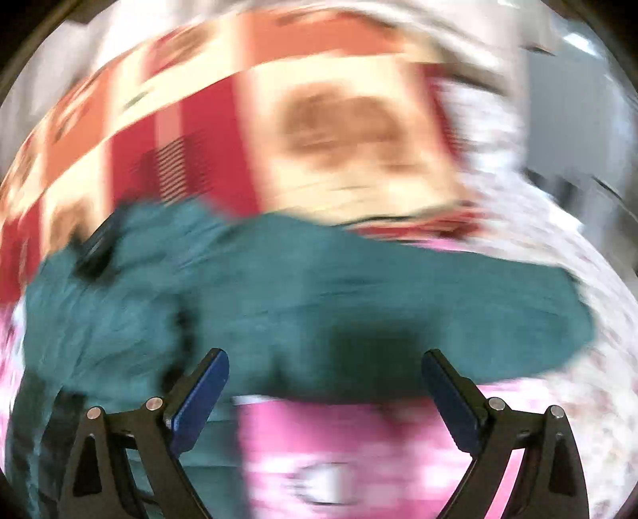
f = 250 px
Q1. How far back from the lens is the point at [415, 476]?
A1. 159 mm, roughly.

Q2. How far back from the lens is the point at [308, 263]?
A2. 204 mm, roughly.

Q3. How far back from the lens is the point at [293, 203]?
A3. 296 mm, roughly.

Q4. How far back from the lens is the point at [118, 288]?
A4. 248 mm, roughly.

